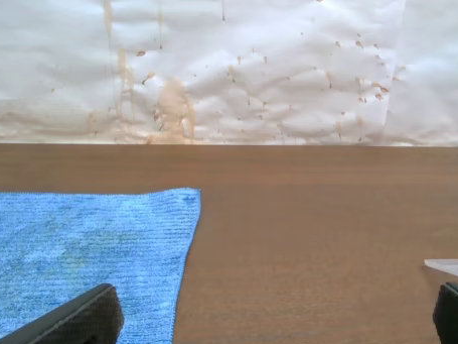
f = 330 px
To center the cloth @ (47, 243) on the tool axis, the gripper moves 0.259 m to the left and 0.145 m down.
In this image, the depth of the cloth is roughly 0.357 m.
